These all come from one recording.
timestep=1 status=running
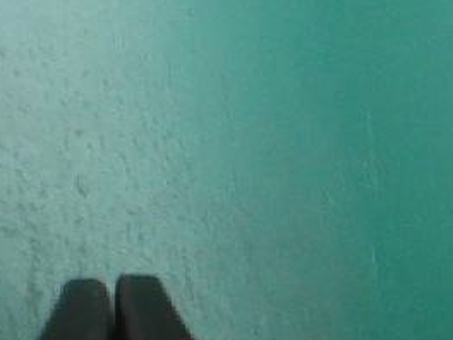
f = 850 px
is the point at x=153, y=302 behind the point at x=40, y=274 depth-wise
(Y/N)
N

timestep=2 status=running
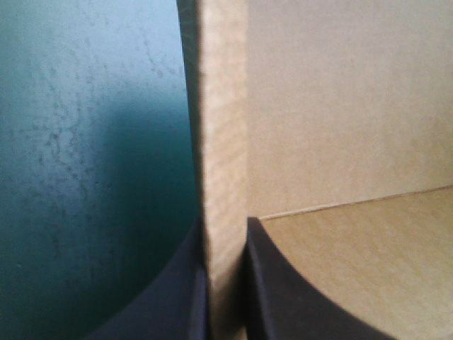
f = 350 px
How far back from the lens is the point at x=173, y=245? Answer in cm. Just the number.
29.0

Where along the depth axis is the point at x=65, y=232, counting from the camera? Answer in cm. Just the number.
25.7

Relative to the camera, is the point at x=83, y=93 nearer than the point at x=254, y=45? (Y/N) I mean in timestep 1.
Y

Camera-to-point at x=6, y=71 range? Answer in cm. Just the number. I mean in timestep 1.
34.6

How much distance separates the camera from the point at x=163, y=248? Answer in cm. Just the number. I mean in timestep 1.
40.1

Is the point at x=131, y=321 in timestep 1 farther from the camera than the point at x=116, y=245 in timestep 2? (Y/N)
N

